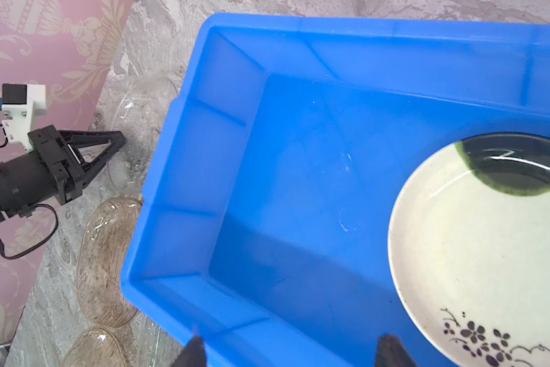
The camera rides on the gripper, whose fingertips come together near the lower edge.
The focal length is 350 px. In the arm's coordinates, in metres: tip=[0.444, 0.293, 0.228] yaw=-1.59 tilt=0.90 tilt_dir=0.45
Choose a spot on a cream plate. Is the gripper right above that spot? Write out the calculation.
Cream plate: pixel (529, 262)
Where the gripper would land: (418, 309)
Error right in the image: about 0.071 m
Error up in the image: about 0.028 m
Image right, in the arm's axes = (cos(yaw), sin(yaw)) = (cos(-1.59), sin(-1.59)) = (-0.019, -1.000)
Image up, in the arm's axes = (-sin(yaw), cos(yaw)) = (1.000, -0.019)
Move = error right * image right + error up * image up = 0.071 * (-0.019, -1.000) + 0.028 * (1.000, -0.019) = (0.027, -0.072) m
Target = tip + move = (0.444, 0.293) + (0.027, -0.072) = (0.471, 0.221) m
Length of the move = sqrt(0.027^2 + (-0.072)^2) = 0.077 m
Lined up (within 0.02 m)? 0.077 >= 0.02, so no
